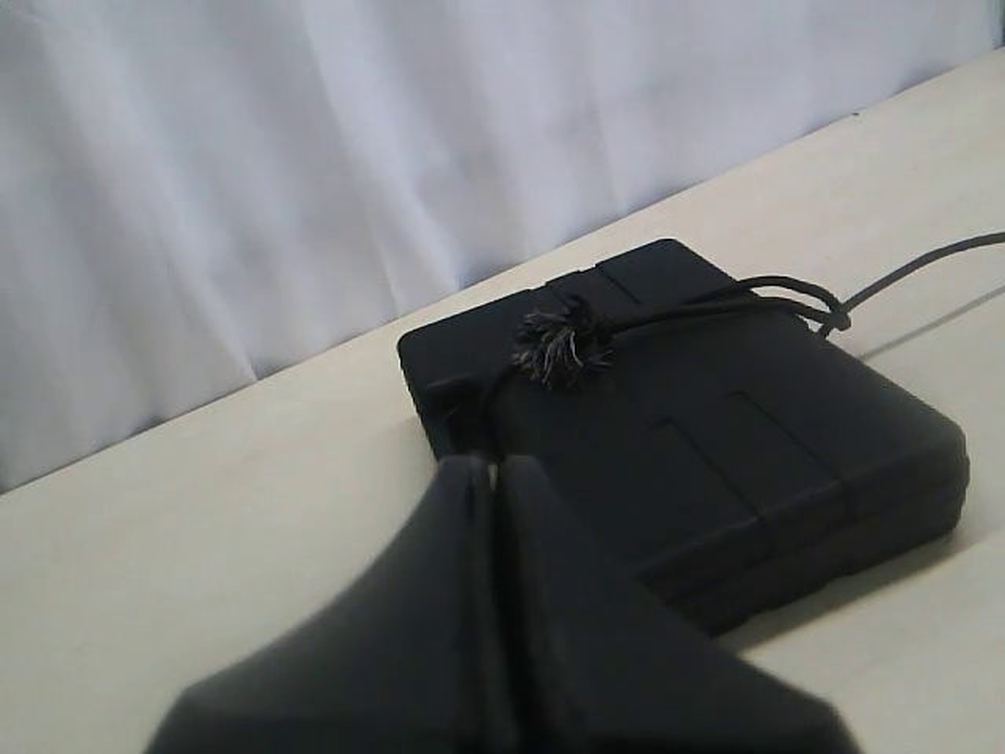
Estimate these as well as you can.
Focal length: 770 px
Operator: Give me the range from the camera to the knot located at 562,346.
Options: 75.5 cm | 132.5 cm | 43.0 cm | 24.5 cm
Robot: 43.0 cm
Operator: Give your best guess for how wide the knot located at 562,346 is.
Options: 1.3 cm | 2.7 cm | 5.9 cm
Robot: 5.9 cm
